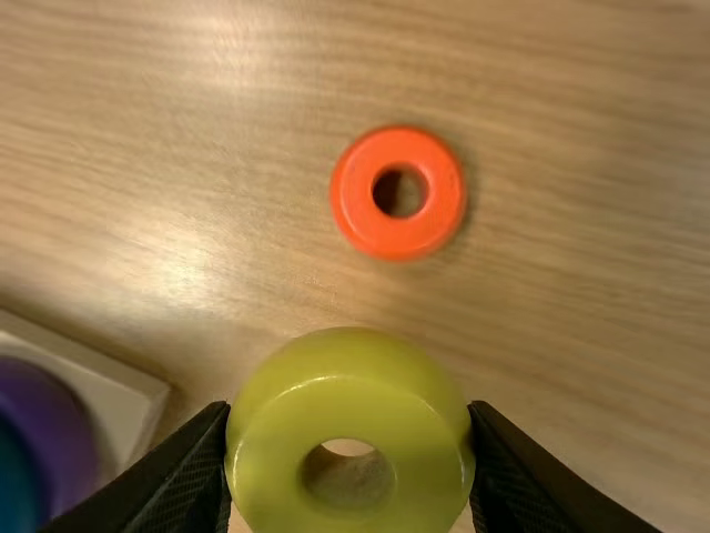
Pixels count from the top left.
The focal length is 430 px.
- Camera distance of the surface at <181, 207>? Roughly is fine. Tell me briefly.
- That's 15 cm.
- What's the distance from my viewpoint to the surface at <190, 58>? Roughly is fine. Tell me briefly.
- Depth: 15 cm.
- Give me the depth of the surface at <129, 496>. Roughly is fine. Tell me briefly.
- It's roughly 6 cm from the lens.
